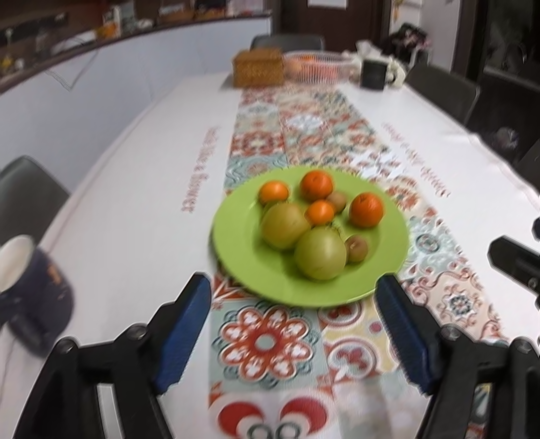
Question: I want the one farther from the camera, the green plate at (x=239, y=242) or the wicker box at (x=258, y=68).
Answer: wicker box

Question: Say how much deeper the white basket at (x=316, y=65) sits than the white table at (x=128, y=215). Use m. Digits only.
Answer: 0.414

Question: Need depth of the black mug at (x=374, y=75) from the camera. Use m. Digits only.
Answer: 0.729

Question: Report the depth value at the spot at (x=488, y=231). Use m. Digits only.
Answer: 0.293

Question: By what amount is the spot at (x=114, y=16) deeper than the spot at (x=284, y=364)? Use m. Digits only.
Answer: 0.895

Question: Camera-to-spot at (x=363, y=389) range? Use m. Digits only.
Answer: 0.181

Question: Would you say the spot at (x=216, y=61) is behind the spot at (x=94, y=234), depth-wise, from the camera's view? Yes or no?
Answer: Yes.

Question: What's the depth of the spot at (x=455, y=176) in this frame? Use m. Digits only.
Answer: 0.393

